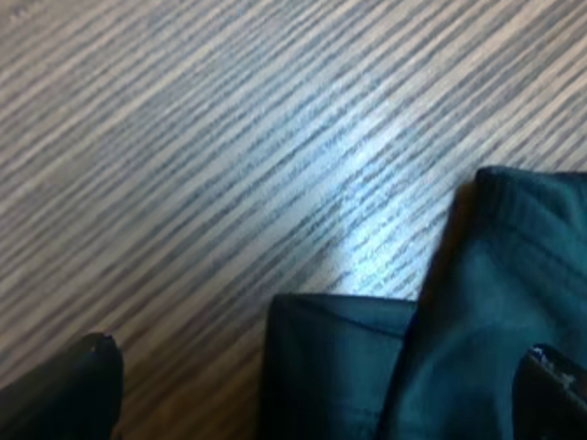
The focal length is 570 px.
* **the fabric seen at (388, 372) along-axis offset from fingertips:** 0.6 inches
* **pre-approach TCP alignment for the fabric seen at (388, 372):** Right 0.6 inches / down 0.7 inches
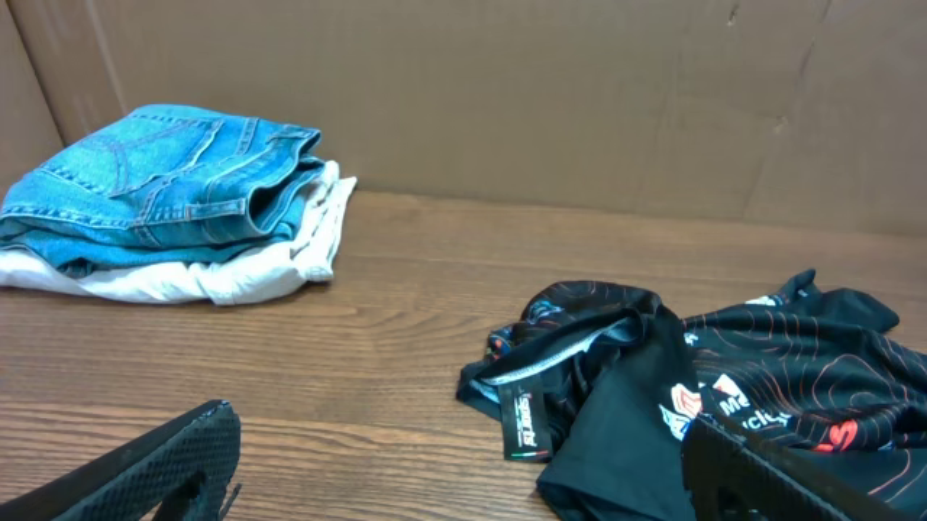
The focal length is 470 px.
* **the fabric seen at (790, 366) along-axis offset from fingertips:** 8.1 inches
